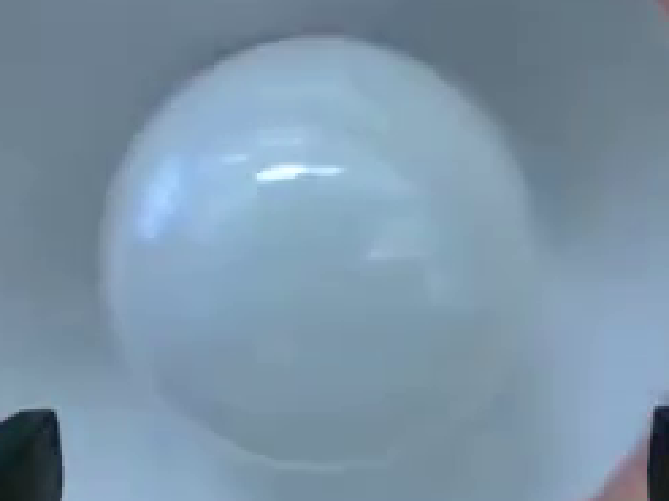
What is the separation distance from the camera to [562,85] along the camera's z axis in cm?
11.5

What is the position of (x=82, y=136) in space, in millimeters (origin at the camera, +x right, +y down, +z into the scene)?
(-35, -16, 120)

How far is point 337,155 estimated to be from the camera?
109mm

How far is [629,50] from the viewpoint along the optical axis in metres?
0.11

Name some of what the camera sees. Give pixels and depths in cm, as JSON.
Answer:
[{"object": "white lightbulb", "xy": [312, 250], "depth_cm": 11.0}]

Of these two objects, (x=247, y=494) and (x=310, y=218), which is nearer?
(x=310, y=218)

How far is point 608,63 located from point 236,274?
54 millimetres

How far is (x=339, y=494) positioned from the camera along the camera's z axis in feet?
0.43

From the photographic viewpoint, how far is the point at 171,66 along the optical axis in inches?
4.60

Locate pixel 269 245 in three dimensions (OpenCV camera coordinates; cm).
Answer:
(-0.8, -0.1, 11.1)

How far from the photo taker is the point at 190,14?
0.11 metres

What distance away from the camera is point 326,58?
0.370ft

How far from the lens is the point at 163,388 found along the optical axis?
121 mm

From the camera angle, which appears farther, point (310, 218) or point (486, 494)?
point (486, 494)

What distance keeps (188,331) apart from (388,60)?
0.04m

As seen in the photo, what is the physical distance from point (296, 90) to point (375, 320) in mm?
31

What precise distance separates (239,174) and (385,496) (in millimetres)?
54
